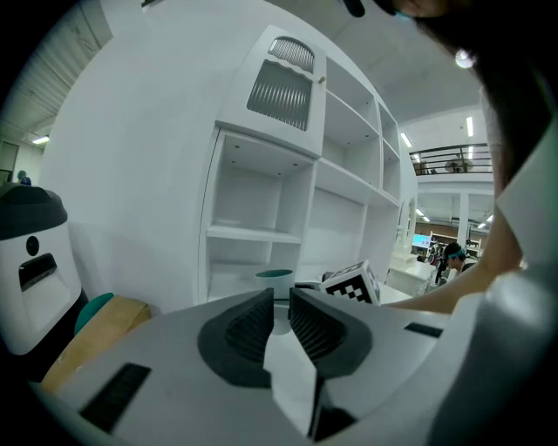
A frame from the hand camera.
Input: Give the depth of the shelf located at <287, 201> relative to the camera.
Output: 495 millimeters
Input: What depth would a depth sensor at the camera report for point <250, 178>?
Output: 521 millimeters
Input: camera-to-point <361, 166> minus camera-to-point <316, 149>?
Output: 272 millimeters
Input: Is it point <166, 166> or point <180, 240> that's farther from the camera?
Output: point <180, 240>
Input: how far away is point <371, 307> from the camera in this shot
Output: 61 millimeters
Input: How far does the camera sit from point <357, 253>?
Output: 882 millimeters
